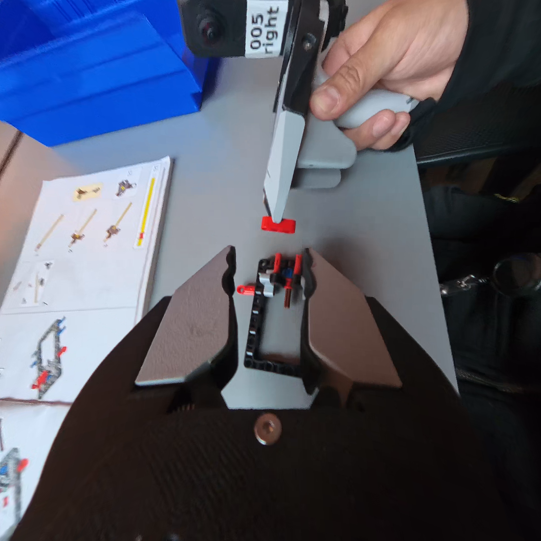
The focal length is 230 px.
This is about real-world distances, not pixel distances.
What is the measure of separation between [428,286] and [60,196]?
0.427 metres

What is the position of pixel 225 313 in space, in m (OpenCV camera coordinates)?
(-0.017, 0.016, 0.085)

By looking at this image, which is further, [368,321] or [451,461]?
[368,321]

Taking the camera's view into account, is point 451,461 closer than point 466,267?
Yes

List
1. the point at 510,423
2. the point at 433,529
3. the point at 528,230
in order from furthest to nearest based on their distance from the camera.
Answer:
1. the point at 528,230
2. the point at 510,423
3. the point at 433,529

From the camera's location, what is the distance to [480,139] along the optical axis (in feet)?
0.747

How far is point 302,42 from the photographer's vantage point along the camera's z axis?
13.1 cm

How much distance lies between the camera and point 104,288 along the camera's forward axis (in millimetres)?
232

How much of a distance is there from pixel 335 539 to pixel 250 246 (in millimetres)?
190

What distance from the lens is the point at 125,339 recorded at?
0.244 ft

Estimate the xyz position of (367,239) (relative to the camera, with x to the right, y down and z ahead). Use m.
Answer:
(0.081, -0.026, 0.188)

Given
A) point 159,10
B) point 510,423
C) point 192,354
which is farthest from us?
point 159,10

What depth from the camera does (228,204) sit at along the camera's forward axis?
234mm

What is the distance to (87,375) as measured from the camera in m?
0.205

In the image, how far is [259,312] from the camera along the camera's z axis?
0.182 metres

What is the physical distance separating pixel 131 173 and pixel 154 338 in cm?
28.3

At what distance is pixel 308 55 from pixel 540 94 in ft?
0.871

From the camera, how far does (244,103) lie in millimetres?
277

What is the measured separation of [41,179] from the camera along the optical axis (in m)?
0.330

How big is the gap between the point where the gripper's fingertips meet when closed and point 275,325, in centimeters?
6.8

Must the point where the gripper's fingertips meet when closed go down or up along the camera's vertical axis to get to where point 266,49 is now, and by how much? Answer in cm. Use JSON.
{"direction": "up", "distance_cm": 17.0}

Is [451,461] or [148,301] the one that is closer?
[451,461]

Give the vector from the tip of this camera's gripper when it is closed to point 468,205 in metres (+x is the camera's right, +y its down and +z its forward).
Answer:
(0.246, -0.066, 0.130)

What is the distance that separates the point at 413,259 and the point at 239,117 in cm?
24.9

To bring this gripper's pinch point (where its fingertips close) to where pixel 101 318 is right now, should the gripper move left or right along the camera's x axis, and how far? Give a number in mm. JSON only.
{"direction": "left", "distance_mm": 165}

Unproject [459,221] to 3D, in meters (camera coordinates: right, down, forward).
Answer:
(0.230, -0.059, 0.275)
